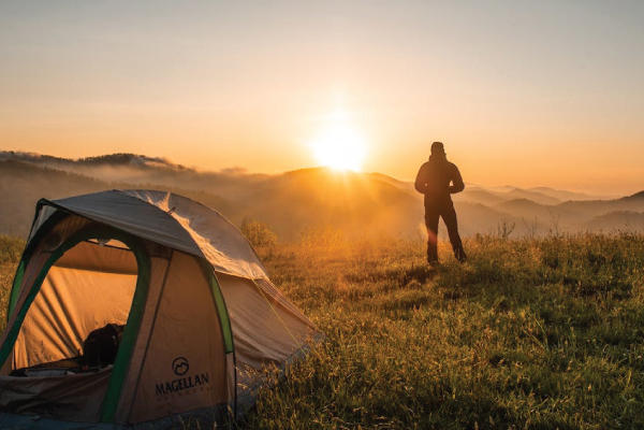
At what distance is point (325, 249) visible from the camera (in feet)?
51.0

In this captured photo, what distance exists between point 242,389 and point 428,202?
7332mm

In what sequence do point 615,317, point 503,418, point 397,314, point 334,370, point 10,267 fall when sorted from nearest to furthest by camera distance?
point 503,418, point 334,370, point 615,317, point 397,314, point 10,267

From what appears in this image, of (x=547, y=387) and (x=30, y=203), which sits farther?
(x=30, y=203)

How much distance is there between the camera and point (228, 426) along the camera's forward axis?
4.59 meters

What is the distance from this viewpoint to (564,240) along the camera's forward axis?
10891 millimetres

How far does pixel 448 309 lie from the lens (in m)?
7.68

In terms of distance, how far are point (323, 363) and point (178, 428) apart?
156 cm

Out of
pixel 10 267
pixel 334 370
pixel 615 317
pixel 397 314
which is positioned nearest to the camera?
pixel 334 370

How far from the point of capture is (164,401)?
4750 mm

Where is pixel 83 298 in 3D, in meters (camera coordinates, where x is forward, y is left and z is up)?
(6.83, 3.32, -1.16)

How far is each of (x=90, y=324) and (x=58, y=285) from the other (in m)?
0.78

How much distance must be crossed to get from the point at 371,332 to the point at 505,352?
177 cm

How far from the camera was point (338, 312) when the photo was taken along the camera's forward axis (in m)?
7.82

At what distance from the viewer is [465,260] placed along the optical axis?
10766mm

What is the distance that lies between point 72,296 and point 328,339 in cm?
355

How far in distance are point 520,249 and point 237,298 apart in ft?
24.9

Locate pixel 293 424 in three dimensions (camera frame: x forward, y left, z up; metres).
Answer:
(4.03, 0.23, -1.71)

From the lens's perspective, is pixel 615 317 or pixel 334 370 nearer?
pixel 334 370

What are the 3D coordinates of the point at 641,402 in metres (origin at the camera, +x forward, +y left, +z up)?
(4.40, -2.86, -1.68)

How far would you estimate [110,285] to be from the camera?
282 inches

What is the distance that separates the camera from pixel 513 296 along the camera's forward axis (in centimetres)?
794

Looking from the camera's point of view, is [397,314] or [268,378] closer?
[268,378]
